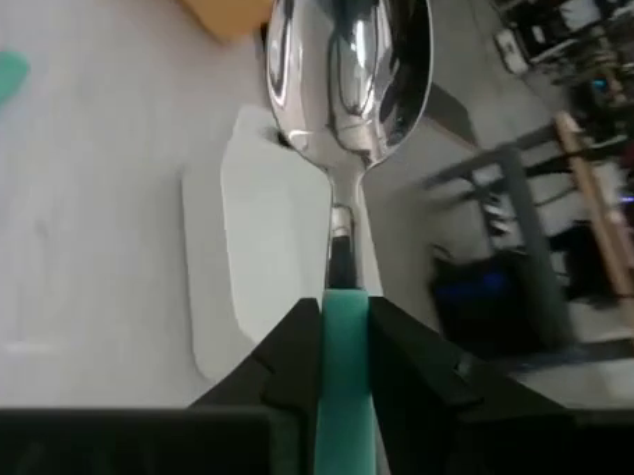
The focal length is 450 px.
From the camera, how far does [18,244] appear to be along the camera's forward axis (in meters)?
0.252

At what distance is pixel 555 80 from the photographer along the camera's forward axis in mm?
4002

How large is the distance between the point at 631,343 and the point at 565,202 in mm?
751

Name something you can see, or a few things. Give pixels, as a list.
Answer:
- held spoon (346, 68)

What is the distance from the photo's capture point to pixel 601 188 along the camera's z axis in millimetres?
2257

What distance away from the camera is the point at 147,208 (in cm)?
32.4

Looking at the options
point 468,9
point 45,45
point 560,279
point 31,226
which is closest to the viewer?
point 31,226

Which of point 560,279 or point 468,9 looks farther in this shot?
point 468,9

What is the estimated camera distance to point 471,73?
12.927 ft

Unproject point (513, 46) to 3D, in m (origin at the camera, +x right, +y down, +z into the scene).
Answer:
(1.782, -1.737, 4.185)

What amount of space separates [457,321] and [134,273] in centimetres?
226.1

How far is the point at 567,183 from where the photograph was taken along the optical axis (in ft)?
8.035

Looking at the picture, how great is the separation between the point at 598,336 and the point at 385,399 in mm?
2575

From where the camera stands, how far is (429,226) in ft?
8.650

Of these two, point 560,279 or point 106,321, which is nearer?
point 106,321

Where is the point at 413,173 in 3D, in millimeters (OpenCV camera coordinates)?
(559, -375, 2684)

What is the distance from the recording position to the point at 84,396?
0.835 feet

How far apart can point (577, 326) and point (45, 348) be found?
8.002ft
